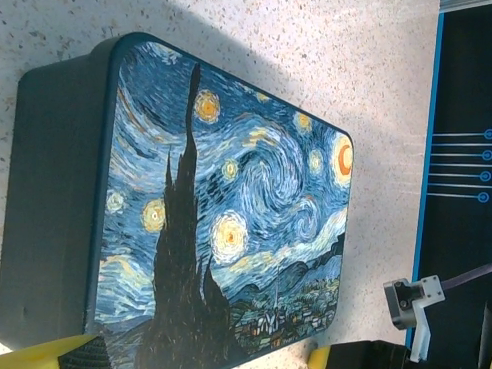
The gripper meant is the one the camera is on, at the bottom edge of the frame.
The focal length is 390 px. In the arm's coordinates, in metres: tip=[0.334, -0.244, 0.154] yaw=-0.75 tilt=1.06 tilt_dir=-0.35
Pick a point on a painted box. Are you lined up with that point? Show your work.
Painted box: at (222, 225)
Where the gripper would land if it went straight down: (125, 304)
Gap right in the picture ≈ 0.045 m
Gap up in the picture ≈ 0.020 m
Picture right, in the arm's axes = (cos(yaw), sin(yaw)) = (cos(-0.75), sin(-0.75)) = (0.732, -0.682)
Picture up, in the arm's axes = (-sin(yaw), cos(yaw)) = (0.682, 0.732)
Move = gap right × picture right + gap up × picture up = 0.045 × (0.732, -0.682) + 0.020 × (0.682, 0.732) = (0.047, -0.016) m
Target = tip + move = (0.334, -0.244) + (0.047, -0.016) = (0.381, -0.260) m
Length of the move = √(0.047² + (-0.016)²) = 0.050 m
Lined up (within 0.02 m)? 0.050 ≥ 0.02, so no
